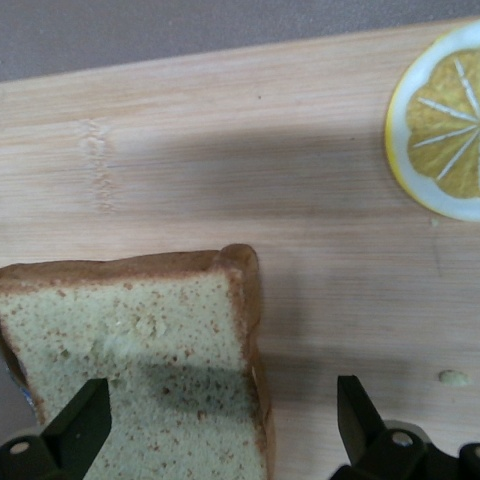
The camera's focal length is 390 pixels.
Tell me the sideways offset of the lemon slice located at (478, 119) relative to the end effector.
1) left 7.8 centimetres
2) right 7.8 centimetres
2) right 7.8 centimetres
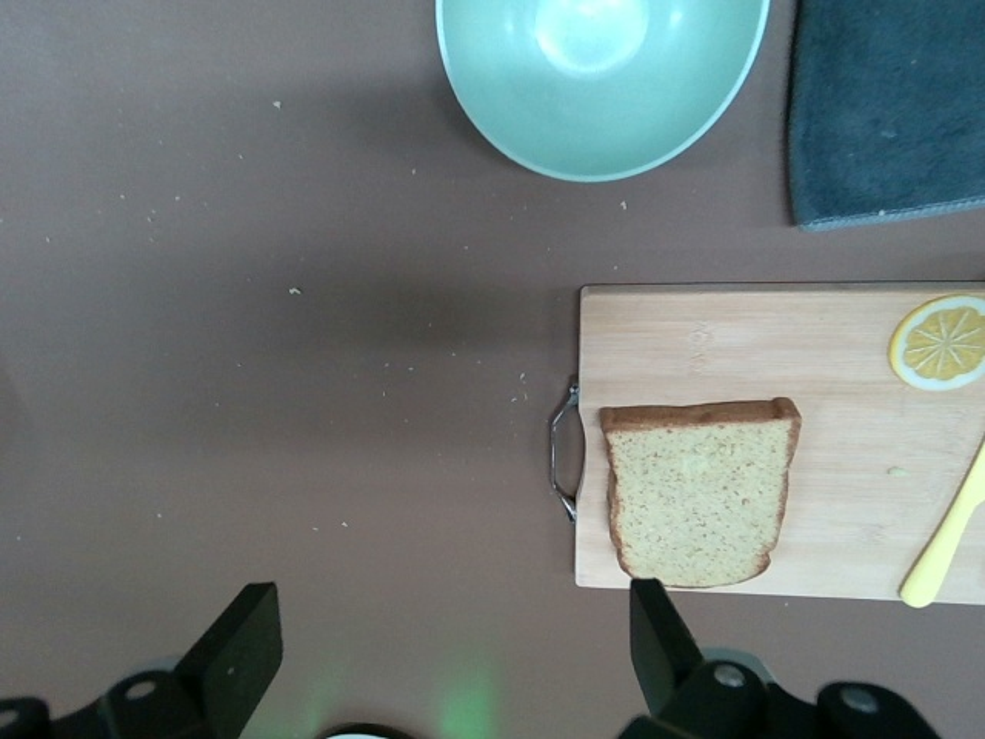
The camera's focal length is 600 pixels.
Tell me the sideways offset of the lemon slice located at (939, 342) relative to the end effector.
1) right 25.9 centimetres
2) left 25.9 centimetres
1) right 25.9 centimetres
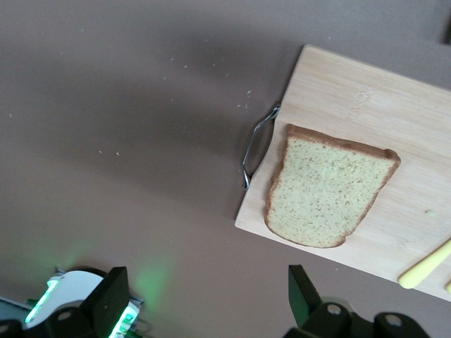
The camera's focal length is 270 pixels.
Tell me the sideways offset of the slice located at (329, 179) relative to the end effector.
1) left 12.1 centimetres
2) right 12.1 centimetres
2) right 12.1 centimetres
